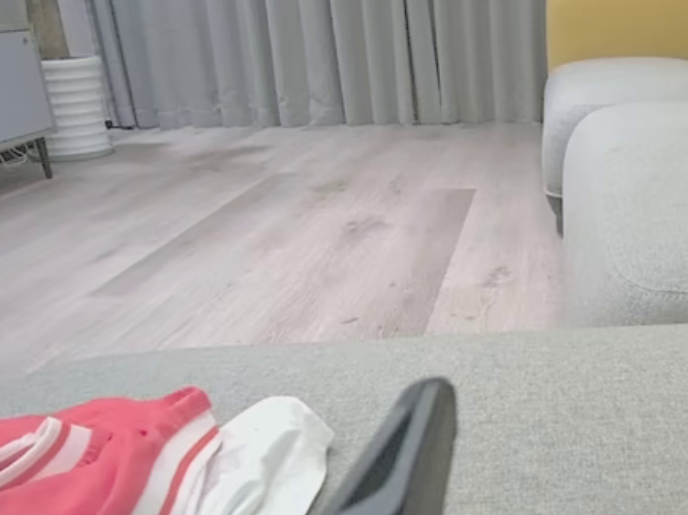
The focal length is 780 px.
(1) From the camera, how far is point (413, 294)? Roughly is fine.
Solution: 1.62 m
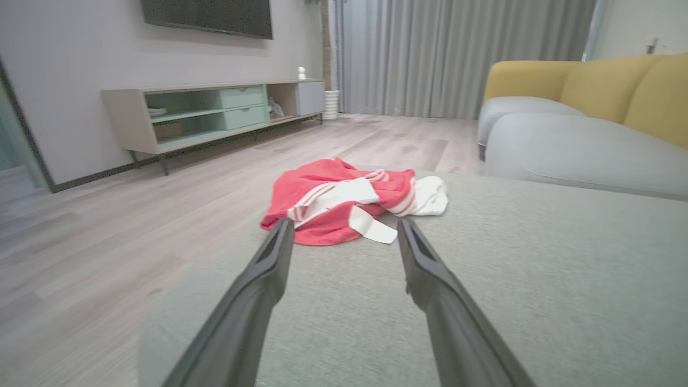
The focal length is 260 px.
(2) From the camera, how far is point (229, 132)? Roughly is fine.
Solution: 1.94 m
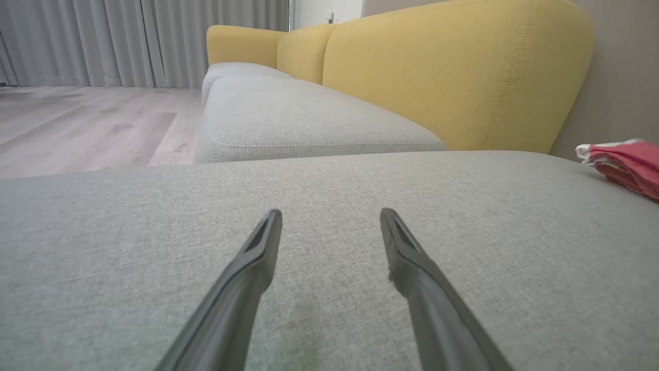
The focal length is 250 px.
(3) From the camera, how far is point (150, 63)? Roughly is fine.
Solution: 2.74 m
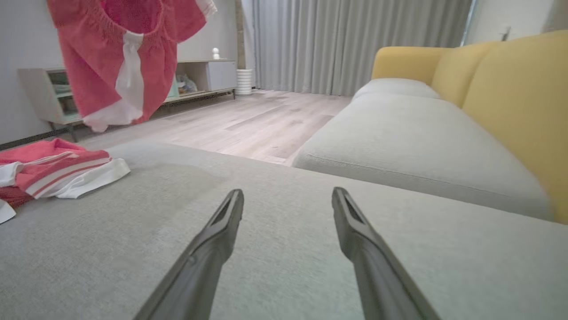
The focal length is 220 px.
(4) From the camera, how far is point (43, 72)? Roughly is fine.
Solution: 1.29 m
